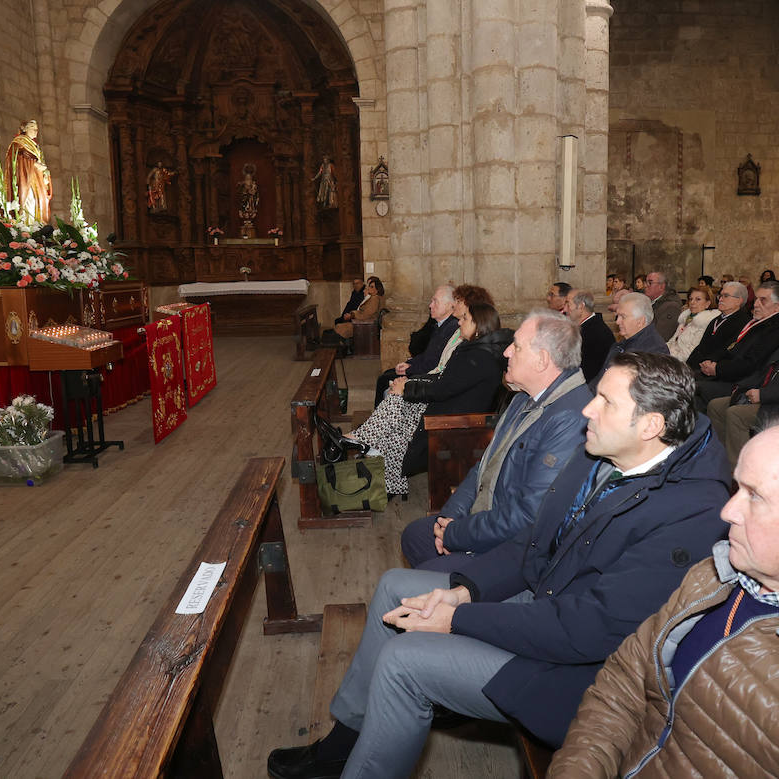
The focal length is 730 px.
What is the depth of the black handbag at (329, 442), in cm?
417.2
